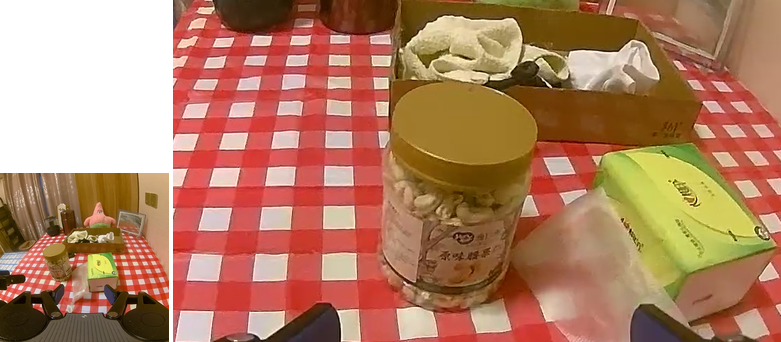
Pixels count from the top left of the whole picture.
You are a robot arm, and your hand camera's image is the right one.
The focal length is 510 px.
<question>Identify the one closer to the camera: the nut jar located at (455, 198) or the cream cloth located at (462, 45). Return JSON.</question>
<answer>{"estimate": "nut jar"}</answer>
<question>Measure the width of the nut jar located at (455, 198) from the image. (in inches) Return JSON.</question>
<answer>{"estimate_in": 3.6}</answer>
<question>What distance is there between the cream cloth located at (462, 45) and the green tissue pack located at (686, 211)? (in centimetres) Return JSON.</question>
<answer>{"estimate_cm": 28.2}</answer>
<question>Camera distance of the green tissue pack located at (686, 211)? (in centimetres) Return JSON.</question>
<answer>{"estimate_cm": 35.6}</answer>
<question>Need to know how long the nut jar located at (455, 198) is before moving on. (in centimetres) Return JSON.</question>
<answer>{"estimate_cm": 16.2}</answer>
